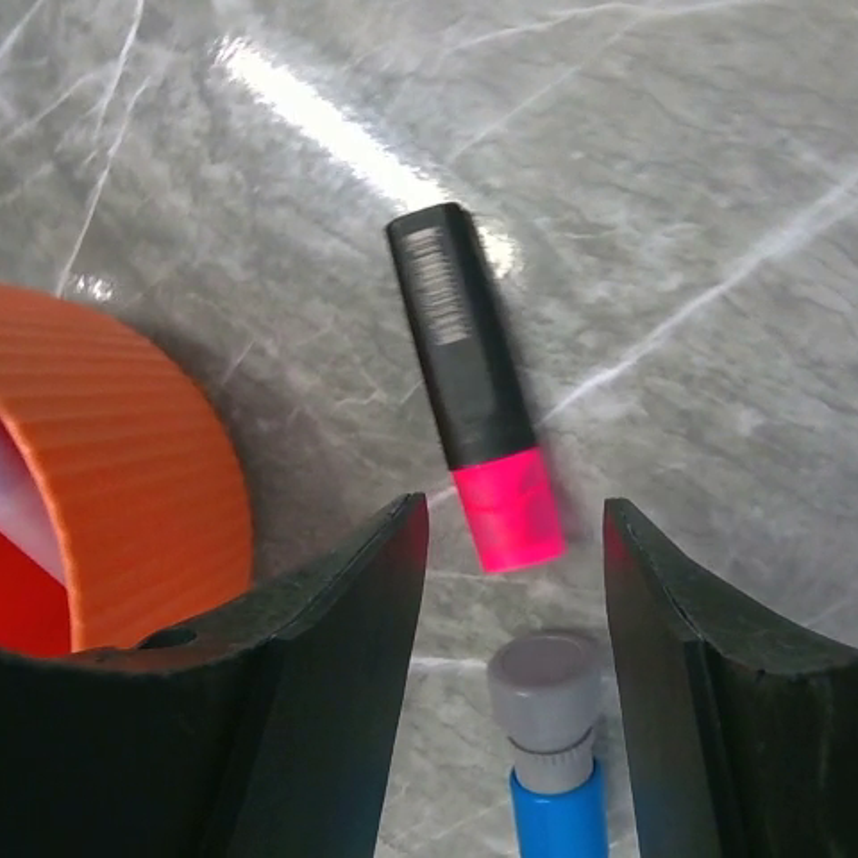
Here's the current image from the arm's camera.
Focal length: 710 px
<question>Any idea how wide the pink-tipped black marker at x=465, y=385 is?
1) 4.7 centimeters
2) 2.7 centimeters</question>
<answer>2)</answer>
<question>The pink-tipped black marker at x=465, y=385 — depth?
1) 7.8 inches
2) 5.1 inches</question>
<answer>1)</answer>
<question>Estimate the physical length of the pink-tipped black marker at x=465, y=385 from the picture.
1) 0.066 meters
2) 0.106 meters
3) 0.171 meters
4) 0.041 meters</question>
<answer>2)</answer>
